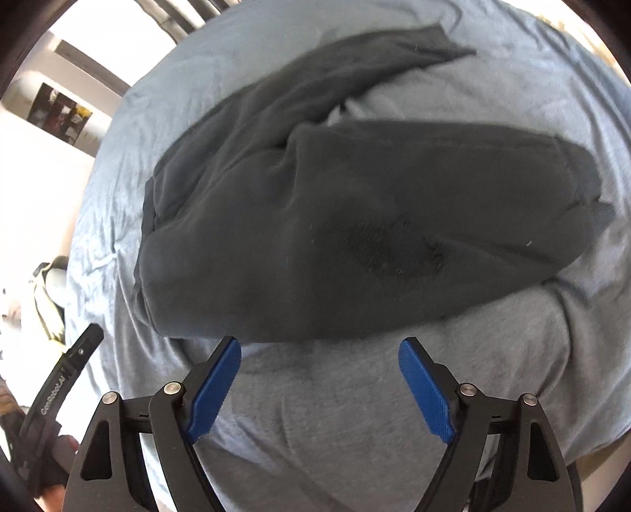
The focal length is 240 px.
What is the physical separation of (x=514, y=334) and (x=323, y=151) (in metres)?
0.193

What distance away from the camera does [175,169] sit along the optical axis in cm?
27.6

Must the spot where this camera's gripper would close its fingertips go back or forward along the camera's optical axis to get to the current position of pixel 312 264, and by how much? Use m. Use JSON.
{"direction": "forward", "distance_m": 0.033}

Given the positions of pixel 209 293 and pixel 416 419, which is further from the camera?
pixel 209 293

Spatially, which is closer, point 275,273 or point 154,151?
point 275,273

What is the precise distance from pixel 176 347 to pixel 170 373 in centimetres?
4.2

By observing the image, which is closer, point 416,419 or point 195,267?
point 416,419

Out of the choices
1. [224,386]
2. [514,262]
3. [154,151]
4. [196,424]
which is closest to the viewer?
[196,424]

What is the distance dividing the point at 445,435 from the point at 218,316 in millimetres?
174

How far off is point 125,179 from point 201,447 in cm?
55.9

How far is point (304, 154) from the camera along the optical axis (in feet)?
0.564

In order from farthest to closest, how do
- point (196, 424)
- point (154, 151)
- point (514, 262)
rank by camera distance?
1. point (154, 151)
2. point (514, 262)
3. point (196, 424)

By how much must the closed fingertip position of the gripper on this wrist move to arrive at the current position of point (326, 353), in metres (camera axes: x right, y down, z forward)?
(0.004, 0.024, 0.046)

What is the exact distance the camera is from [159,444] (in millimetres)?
43

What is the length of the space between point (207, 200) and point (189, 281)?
0.081 meters

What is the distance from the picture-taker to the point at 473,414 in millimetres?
55

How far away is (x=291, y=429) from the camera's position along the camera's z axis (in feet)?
0.533

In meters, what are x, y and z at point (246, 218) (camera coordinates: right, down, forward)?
(-0.062, -0.046, 0.200)

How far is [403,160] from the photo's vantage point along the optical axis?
6.26 inches

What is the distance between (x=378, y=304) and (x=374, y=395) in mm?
64

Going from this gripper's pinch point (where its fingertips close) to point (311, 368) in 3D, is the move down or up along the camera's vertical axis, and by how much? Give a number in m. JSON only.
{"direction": "down", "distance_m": 0.036}

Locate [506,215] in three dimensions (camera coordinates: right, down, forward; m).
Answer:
(0.134, -0.041, 0.133)

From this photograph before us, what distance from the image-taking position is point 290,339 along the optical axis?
0.172 metres

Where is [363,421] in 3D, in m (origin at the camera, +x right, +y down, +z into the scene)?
(0.031, 0.105, 0.147)

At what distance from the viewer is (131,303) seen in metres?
0.280

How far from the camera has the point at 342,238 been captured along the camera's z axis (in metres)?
0.159

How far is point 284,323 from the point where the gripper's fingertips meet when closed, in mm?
46
